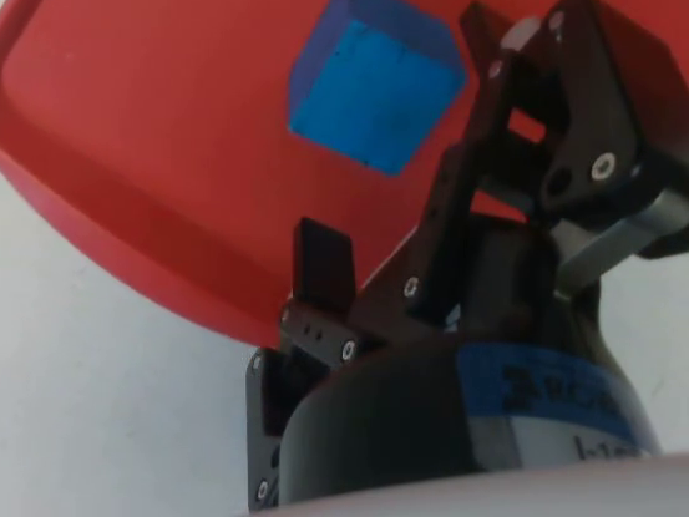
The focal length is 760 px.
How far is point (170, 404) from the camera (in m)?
0.47
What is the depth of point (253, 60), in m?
0.32
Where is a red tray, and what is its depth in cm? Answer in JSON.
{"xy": [122, 90], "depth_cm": 33.3}
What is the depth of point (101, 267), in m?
0.36
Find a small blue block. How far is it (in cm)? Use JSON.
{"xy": [378, 75], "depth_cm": 27.3}
